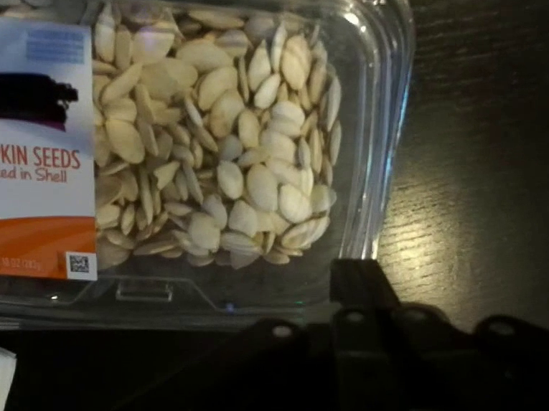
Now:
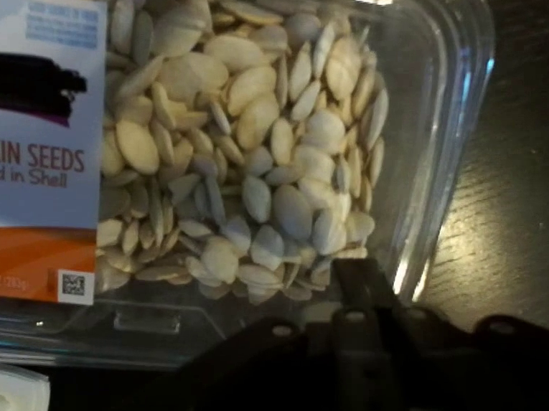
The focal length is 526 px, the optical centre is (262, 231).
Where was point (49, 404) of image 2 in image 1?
[14, 378]
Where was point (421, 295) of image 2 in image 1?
hidden
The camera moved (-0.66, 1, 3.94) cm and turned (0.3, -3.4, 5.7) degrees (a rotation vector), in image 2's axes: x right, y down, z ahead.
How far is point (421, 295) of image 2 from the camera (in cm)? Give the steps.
In image 1: hidden, so can't triangulate
Depth ≈ 25.7 cm
